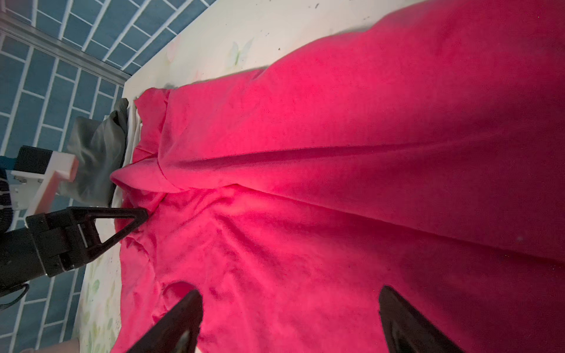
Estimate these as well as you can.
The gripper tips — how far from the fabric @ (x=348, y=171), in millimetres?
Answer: Close to 79 millimetres.
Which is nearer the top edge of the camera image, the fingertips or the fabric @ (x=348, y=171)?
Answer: The fabric @ (x=348, y=171) is nearer the top of the camera image than the fingertips.
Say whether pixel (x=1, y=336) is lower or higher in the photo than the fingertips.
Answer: In the photo, pixel (x=1, y=336) appears lower than the fingertips.
